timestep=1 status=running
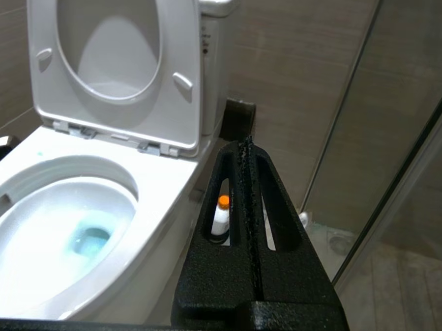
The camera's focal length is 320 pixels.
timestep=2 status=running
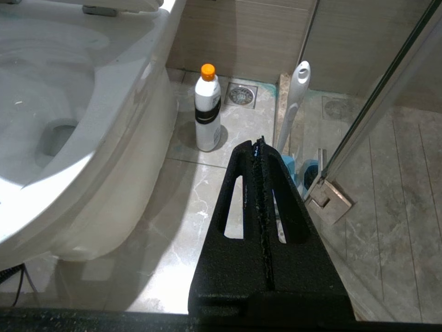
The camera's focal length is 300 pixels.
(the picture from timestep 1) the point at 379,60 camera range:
73.3 cm
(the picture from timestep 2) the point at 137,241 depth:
70.9 cm
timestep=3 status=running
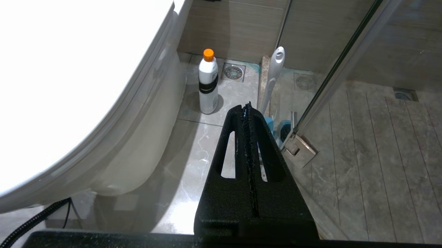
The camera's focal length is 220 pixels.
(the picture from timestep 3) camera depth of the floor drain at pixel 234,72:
96.2 cm
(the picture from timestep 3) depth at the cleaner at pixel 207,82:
70.3 cm
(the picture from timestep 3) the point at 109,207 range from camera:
65.8 cm
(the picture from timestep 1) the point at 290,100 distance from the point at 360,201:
38.4 cm
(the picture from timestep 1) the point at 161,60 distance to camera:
59.4 cm
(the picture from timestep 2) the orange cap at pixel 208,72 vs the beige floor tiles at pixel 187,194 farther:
the beige floor tiles
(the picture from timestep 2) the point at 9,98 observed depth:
55.2 cm
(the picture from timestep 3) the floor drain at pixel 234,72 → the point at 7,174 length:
80.5 cm
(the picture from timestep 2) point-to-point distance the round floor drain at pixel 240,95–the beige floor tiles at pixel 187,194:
38.3 cm
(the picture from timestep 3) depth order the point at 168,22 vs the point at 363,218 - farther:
the point at 363,218
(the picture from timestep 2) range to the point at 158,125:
78.1 cm
